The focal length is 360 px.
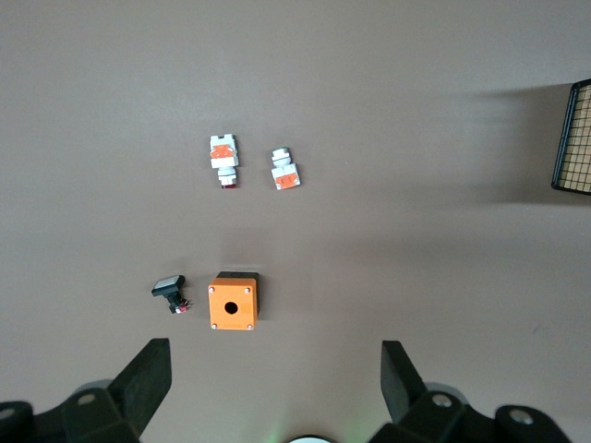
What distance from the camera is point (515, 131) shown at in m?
0.546

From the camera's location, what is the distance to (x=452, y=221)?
58.3 centimetres

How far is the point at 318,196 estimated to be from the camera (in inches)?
23.12

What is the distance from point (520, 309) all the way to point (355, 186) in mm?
357

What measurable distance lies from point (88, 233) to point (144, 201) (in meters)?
0.123

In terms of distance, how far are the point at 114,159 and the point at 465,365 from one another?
2.330 feet

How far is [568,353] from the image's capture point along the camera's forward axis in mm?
624

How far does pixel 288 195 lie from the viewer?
23.23 inches

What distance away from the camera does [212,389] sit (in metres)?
0.684

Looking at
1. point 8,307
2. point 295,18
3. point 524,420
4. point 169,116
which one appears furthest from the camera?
point 8,307

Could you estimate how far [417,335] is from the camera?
2.076 ft

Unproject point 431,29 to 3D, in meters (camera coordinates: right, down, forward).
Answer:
(0.196, -0.287, 0.521)

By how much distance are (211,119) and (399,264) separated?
1.278 ft

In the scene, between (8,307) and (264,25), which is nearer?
(264,25)

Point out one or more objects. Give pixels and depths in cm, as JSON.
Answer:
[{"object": "orange box", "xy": [233, 305], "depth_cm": 58.5}]

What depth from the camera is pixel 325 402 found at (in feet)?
2.218

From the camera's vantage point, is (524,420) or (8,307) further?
(8,307)

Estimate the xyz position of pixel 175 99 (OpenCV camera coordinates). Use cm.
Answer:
(-19.4, -20.1, 56.5)
